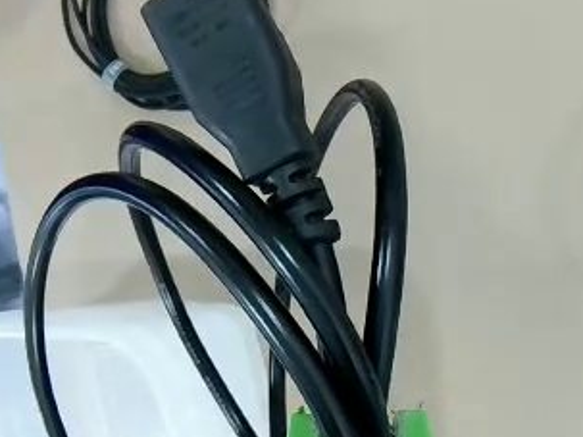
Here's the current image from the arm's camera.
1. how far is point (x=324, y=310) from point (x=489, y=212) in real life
247 millimetres
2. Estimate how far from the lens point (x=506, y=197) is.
343 millimetres
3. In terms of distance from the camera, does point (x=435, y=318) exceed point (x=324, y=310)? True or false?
true
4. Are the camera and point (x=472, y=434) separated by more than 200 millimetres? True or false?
true
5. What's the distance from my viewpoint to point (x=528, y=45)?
325 millimetres
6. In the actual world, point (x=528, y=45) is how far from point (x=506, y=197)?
78 millimetres
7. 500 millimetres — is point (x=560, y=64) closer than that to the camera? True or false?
true
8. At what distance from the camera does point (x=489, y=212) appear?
348 millimetres
